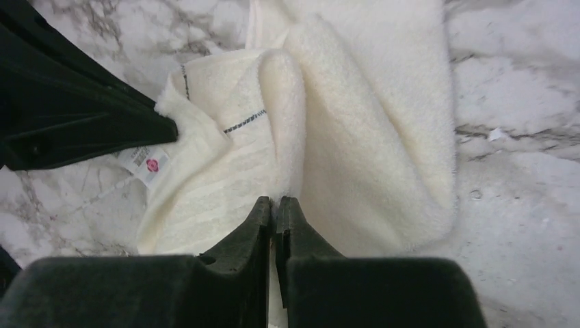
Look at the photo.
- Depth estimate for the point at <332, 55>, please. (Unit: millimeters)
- 175 millimeters
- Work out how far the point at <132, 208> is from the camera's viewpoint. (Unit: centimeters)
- 28.5 centimeters
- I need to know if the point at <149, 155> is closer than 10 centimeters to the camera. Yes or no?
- no
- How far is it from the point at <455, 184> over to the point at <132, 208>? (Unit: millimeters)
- 277 millimeters
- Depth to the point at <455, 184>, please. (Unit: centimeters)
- 17.9 centimeters
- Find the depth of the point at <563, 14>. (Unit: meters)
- 0.168 meters
